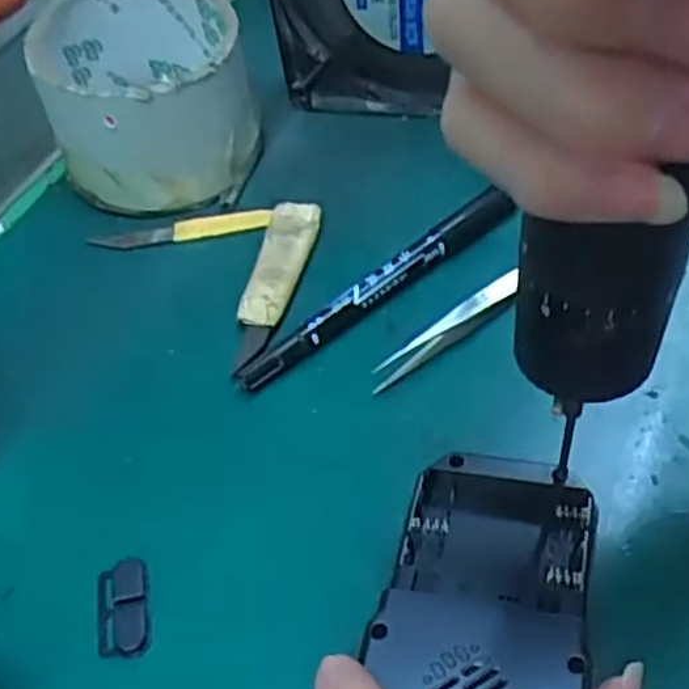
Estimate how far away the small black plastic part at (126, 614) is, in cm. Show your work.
Edge pixels: (124, 559), (124, 658)
True size ≈ 2.9 cm
Apparent size = 658 - 559 = 99 px
Focal length ≈ 840 px
Distance = focal length · true size / apparent size = 840 · 2.9 / 99 = 24.6 cm
